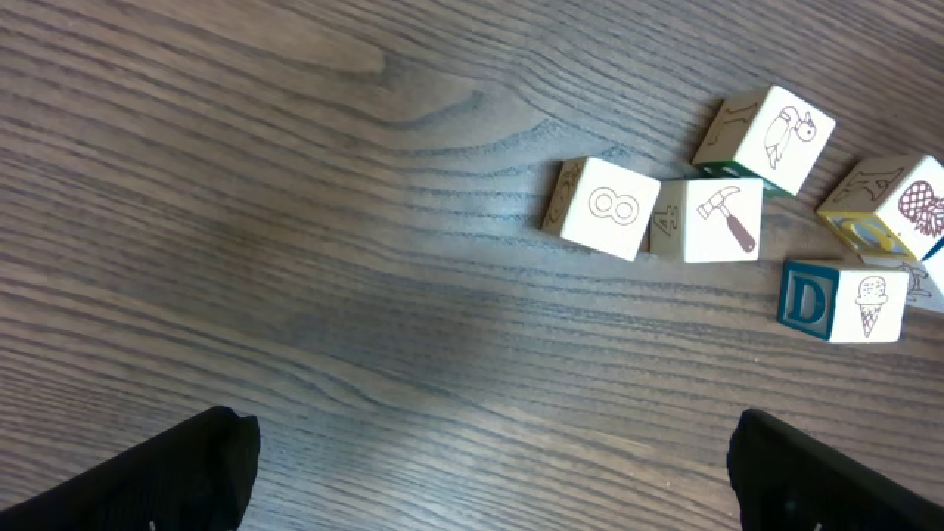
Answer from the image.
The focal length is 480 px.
what is distance of the whitish bone cube at (841, 297) to the camera Answer: In camera coordinates, the whitish bone cube at (841, 297) has a depth of 7.4 inches.
The whitish football cube at (605, 193) — how wide is it in reality? Answer: The whitish football cube at (605, 193) is roughly 1.4 inches across.
